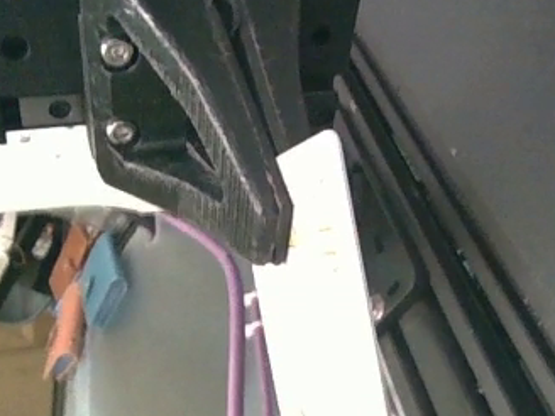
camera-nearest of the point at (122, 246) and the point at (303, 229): The point at (303, 229).
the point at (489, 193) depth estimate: 0.342 meters.
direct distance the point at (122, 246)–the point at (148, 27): 0.711 meters.
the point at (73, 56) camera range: 0.175 meters.
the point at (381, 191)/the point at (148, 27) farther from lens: The point at (381, 191).
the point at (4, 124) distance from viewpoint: 0.183 meters.
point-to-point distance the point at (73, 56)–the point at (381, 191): 0.264 meters.
